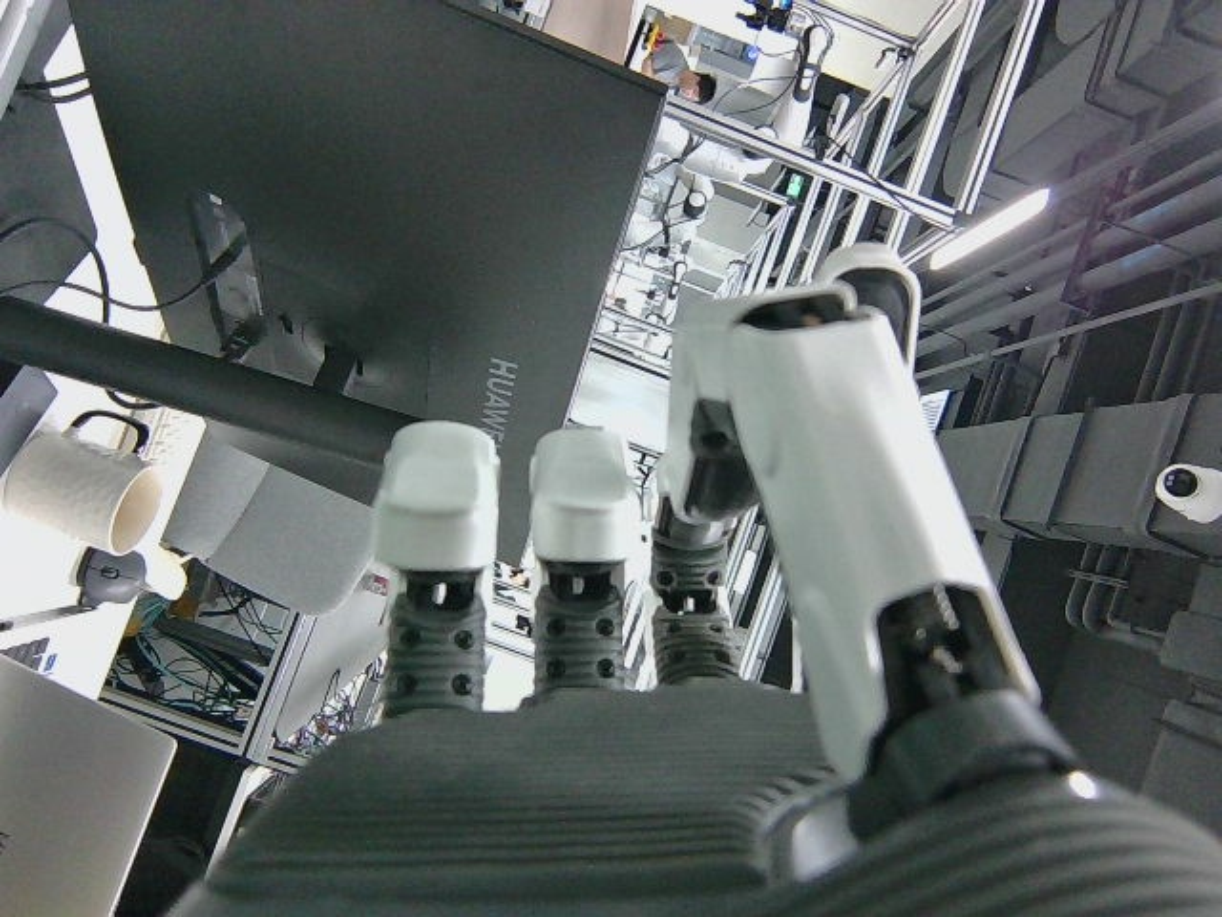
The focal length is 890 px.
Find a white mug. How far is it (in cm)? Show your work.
Pixel: (83, 488)
Edges: (25, 445), (159, 502)
Size in pixels = √((159 − 25)² + (502 − 445)²) = 146 px
Physical size ≈ 11.7 cm
Depth = focal length × physical size ÷ size in pixels = 890 × 11.7 ÷ 146 = 71.3 cm
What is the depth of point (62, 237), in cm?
64.9
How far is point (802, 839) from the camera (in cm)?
8.2
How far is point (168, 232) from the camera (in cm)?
57.7
